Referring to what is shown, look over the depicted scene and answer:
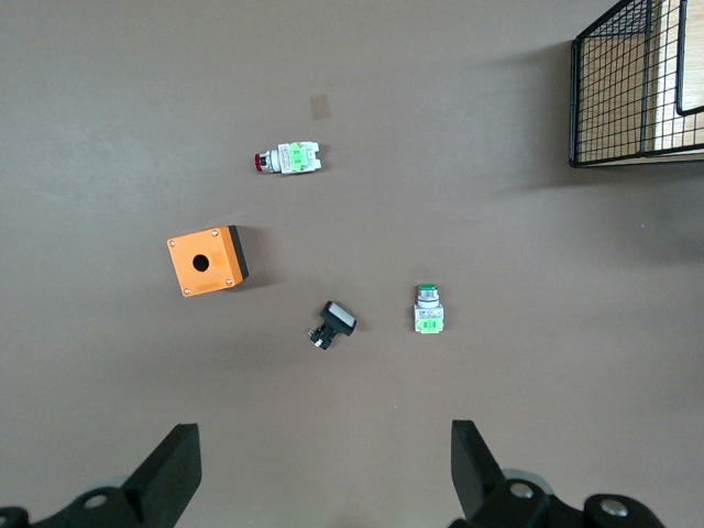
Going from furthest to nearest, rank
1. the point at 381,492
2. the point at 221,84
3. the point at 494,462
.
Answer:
the point at 381,492, the point at 221,84, the point at 494,462

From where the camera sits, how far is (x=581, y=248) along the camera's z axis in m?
0.571

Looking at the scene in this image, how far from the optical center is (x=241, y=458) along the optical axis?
650 millimetres

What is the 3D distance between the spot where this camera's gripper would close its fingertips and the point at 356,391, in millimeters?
473

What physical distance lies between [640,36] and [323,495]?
0.719 m

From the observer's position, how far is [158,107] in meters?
0.566

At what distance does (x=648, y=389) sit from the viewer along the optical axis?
1.969ft

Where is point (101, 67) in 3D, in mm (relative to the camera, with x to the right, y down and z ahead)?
(-337, -267, 561)

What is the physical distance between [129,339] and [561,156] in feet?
2.153

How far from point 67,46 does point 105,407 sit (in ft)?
1.684

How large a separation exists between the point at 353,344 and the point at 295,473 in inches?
8.97

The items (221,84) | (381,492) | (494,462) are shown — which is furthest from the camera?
(381,492)

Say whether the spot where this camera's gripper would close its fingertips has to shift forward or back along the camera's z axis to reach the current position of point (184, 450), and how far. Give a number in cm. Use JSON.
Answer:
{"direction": "back", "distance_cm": 2.7}

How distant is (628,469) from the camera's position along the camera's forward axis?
623 mm

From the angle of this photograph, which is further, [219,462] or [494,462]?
[219,462]

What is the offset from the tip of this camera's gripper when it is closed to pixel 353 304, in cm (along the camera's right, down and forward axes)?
(0.8, -1.3, 43.6)

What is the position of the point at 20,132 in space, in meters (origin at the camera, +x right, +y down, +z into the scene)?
(-0.460, -0.187, 0.580)

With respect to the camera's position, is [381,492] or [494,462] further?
[381,492]

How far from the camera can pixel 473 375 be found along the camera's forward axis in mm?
609

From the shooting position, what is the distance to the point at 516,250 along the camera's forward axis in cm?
57.6

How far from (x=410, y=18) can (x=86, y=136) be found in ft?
1.509

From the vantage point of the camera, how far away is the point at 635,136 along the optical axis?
44.1 centimetres

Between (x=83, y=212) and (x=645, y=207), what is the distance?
76.7 centimetres

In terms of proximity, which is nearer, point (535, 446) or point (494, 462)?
point (494, 462)

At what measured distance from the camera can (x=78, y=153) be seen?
1.908 ft

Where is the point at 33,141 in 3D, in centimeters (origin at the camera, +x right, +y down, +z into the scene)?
(-44.3, -17.5, 58.2)

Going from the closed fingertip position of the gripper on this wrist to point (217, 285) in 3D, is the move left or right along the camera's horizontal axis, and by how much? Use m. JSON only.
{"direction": "left", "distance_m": 0.164}
